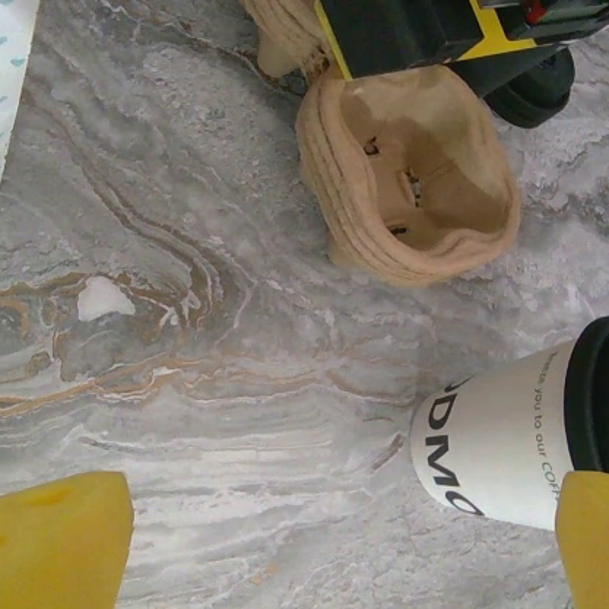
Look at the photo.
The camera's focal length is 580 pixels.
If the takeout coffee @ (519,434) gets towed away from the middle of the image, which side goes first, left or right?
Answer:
right
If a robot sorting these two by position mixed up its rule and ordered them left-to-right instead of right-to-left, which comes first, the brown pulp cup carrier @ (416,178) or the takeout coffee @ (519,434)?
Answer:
the brown pulp cup carrier
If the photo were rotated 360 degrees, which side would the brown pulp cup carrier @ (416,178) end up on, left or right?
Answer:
right
